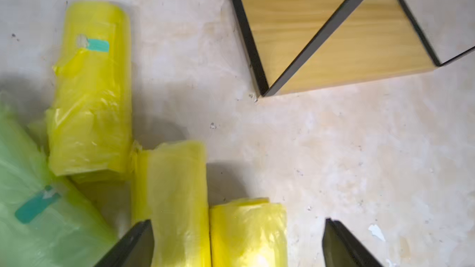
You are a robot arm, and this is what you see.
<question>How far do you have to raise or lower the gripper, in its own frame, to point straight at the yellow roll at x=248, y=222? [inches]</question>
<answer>down 2</answer>
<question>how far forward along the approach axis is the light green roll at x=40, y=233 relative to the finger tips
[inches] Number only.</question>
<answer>1</answer>
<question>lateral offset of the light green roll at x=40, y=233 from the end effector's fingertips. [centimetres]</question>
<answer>left 11</answer>
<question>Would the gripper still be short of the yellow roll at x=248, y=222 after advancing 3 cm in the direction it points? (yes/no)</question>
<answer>yes</answer>
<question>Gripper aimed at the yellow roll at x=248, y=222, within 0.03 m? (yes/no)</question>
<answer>no</answer>
